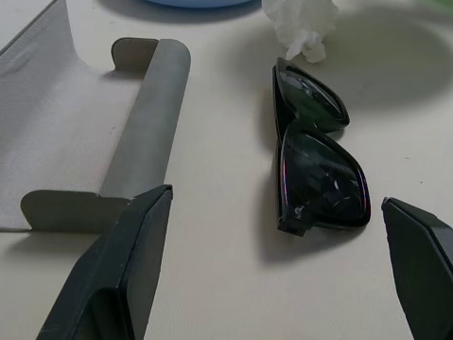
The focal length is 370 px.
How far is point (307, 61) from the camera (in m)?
0.31
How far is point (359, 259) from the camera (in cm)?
17.1
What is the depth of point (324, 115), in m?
0.23
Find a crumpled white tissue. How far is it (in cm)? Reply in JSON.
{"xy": [302, 14], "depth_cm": 30.2}
